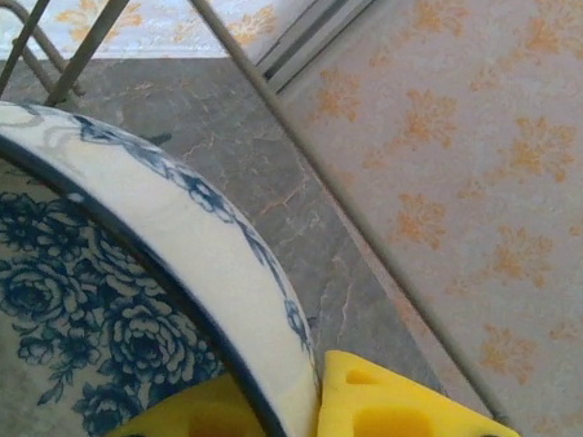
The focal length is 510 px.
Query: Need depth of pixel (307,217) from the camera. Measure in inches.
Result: 16
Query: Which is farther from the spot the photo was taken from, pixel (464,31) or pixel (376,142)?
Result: pixel (376,142)
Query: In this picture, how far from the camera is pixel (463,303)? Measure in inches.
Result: 18
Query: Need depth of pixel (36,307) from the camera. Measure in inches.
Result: 5
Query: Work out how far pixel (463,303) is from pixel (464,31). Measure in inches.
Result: 9
